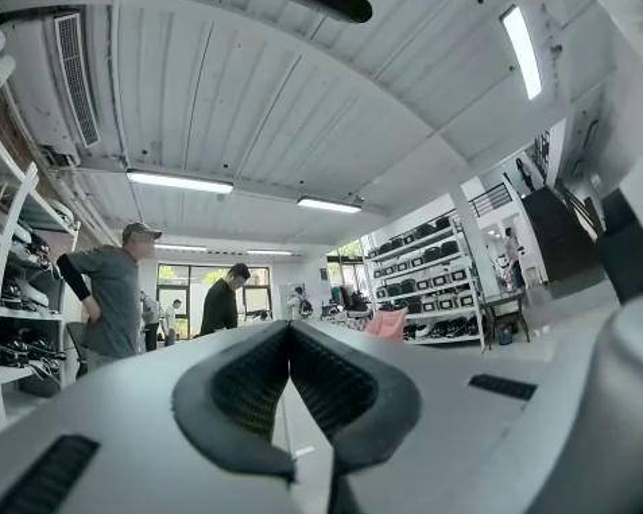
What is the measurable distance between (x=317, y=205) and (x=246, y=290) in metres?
3.600

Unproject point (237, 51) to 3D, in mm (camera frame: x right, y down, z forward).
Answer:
(-566, -1503, 954)

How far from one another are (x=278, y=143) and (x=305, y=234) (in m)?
2.956

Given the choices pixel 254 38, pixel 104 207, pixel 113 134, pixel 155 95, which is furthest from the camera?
pixel 104 207

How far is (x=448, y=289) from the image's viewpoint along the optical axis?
3.208m

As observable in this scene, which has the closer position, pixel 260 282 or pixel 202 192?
pixel 202 192

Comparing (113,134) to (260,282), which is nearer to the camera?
(113,134)

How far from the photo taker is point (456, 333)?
2974mm

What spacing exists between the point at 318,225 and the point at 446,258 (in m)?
2.630

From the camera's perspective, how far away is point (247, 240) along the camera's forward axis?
4.181m

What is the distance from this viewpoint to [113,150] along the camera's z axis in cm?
134.2

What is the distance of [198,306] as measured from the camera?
4.319 m

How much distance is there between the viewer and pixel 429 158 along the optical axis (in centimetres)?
276.5

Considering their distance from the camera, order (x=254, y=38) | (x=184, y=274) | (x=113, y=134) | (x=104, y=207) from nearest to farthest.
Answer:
(x=254, y=38), (x=113, y=134), (x=104, y=207), (x=184, y=274)

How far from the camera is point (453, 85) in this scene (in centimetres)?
155.0

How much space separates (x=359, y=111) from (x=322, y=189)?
1.493m

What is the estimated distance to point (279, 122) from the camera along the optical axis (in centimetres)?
172.8

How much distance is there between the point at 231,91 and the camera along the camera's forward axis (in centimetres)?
126.0

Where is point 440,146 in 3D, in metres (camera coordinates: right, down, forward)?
(1.579, -1.347, 2.249)

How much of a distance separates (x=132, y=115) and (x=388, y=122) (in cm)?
269.2

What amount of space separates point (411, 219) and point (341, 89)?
5.061 meters

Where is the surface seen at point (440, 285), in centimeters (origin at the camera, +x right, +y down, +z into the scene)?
(195.6, 50.3, 324.9)

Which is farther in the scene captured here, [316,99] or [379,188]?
[379,188]
